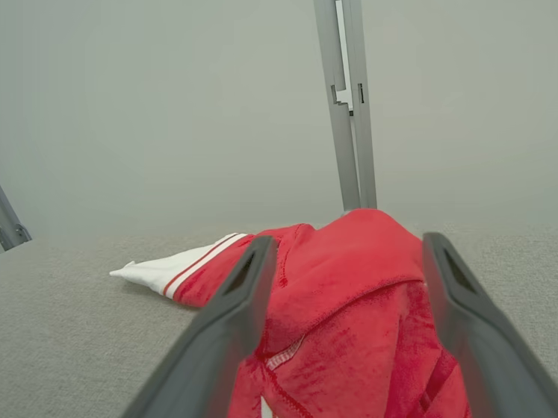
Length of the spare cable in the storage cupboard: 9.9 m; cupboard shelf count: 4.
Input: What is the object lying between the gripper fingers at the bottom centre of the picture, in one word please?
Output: Garment
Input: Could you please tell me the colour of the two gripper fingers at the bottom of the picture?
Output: Dark grey
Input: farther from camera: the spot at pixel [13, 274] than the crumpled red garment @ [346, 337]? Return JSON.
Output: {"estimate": true}
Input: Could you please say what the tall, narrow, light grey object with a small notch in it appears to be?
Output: It appears to be a metal post or frame strip standing against the pale panels.
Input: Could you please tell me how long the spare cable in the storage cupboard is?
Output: 9.9 m
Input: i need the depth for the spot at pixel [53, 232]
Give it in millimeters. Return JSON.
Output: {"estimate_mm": 1170}
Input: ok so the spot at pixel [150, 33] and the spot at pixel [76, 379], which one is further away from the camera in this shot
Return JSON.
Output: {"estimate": "spot at pixel [150, 33]"}
